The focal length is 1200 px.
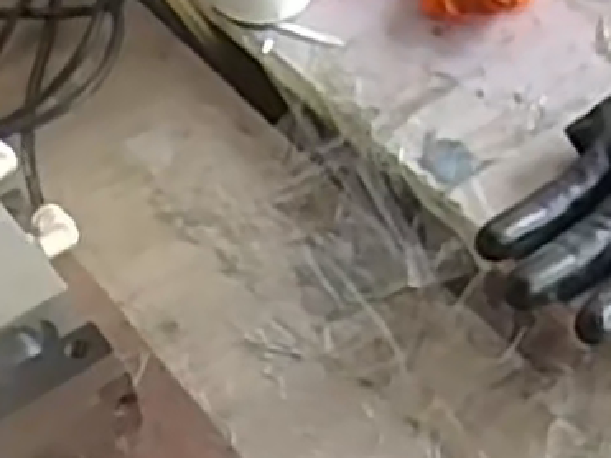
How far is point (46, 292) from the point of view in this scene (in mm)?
464

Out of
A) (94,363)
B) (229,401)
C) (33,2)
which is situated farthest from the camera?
(33,2)

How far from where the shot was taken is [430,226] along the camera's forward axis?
51.9 centimetres

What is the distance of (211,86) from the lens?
0.599m

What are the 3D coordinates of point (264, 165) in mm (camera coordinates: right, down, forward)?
(-19, -30, 568)

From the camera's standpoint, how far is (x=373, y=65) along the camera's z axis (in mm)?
578

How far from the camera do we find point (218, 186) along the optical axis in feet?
1.848

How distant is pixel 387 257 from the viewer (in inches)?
20.40

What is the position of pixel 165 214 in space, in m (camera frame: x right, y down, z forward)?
(-0.065, -0.006, 0.556)

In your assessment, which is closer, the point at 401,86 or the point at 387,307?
the point at 387,307

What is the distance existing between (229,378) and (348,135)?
0.436 feet

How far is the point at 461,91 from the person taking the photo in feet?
1.849

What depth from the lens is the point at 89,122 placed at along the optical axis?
0.590 metres

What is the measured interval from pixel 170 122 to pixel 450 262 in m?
0.166

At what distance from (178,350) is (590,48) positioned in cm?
24.9

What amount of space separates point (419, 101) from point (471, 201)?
66 millimetres

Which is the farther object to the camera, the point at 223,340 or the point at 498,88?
the point at 498,88

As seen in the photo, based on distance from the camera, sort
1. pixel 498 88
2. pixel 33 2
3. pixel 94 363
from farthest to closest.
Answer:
pixel 33 2
pixel 498 88
pixel 94 363

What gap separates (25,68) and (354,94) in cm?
18.3

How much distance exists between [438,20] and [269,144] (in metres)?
0.106

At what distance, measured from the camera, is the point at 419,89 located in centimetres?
56.5

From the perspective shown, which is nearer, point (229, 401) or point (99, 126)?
point (229, 401)

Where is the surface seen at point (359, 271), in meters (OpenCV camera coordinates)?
(0.024, 0.018, 0.517)
